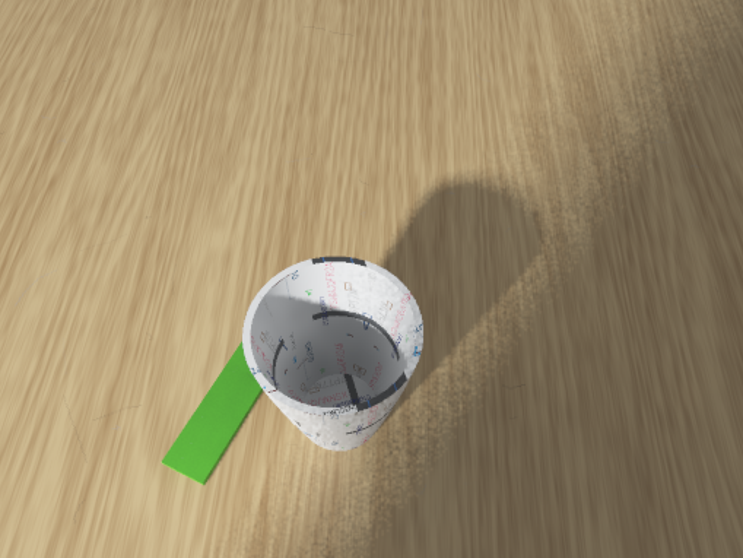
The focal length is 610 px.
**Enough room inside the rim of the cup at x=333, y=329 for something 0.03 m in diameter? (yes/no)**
Yes.

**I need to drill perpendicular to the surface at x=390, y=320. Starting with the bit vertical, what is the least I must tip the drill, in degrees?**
81

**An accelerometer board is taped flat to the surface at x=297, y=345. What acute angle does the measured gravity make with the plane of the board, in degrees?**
10

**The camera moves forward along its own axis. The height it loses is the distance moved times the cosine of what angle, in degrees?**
33

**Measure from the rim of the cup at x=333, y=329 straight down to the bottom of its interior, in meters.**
0.08

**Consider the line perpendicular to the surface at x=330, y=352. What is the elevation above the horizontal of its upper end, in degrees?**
10

